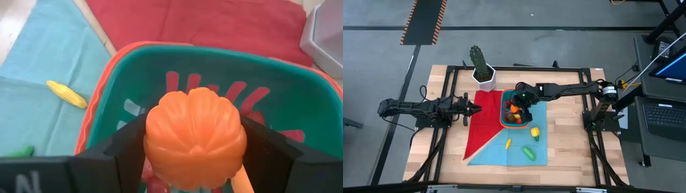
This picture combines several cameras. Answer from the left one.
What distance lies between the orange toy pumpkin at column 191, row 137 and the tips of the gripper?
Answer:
Measured from the fingertips, the orange toy pumpkin at column 191, row 137 is 35 millimeters away.
